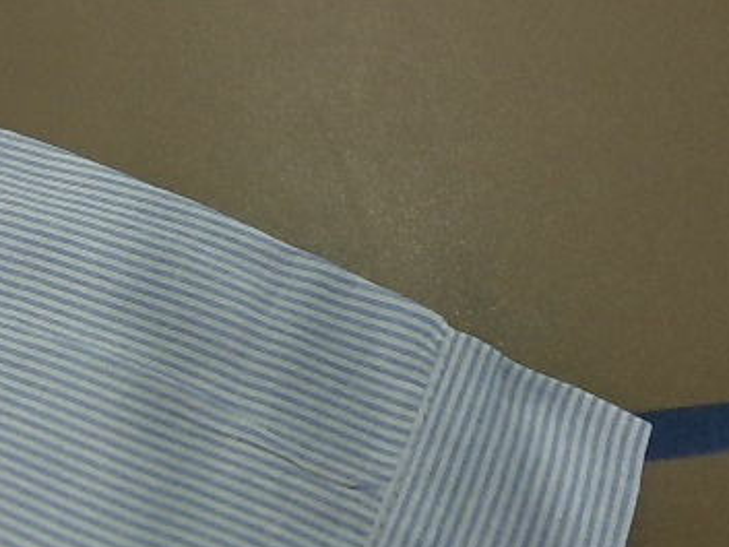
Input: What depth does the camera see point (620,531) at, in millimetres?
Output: 181 millimetres
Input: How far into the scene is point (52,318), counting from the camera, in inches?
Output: 8.3 inches
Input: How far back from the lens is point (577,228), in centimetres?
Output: 21.5 centimetres
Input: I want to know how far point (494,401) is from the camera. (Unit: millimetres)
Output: 195 millimetres
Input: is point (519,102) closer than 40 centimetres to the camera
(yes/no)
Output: yes
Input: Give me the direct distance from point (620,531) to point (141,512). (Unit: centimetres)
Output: 9.3 centimetres
